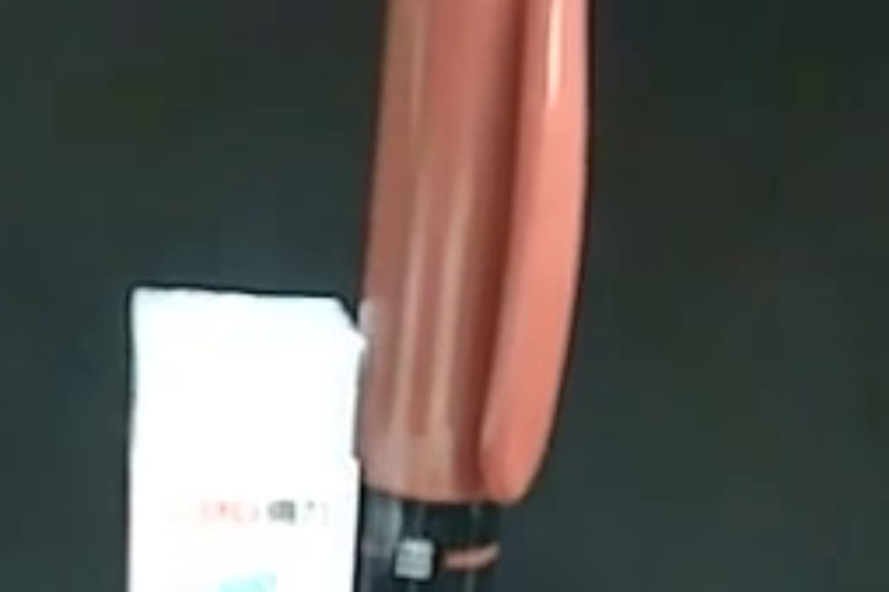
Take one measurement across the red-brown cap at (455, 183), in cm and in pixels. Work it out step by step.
Real size ≈ 1.5 cm
Opposite edges: (376, 177), (582, 194)
Size in the image = √((582 − 376)² + (194 − 177)²) = 207 px
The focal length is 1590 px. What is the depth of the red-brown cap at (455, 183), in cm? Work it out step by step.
Distance from the camera = focal length × real size ÷ size in the image = 1590 × 1.5 ÷ 207 = 11.5 cm
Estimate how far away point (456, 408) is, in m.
0.118
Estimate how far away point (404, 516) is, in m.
0.121
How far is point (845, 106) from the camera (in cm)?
46.2
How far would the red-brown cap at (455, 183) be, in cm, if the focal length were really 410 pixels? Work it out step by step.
Distance from the camera = focal length × real size ÷ size in the image = 410 × 1.5 ÷ 207 = 3.0 cm
